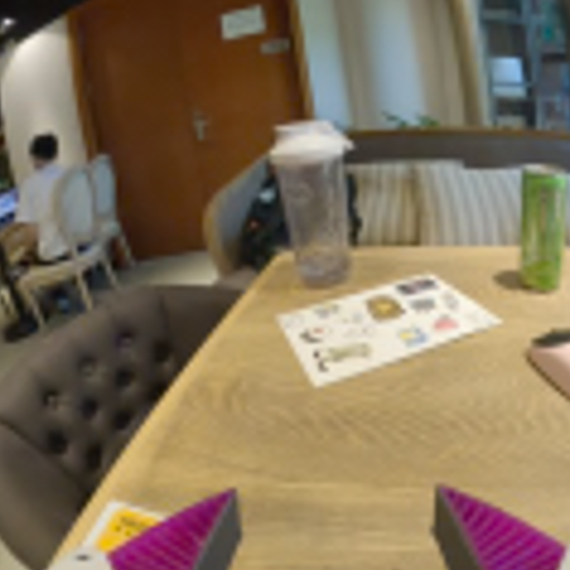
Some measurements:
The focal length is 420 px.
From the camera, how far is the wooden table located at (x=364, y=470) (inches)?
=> 10.9
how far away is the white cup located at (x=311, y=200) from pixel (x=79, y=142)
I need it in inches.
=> 131.0
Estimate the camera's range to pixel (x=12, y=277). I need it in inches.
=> 93.1
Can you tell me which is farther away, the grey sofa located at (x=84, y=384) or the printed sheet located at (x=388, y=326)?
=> grey sofa
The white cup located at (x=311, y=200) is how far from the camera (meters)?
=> 0.518
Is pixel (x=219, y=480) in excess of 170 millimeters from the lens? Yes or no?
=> Yes
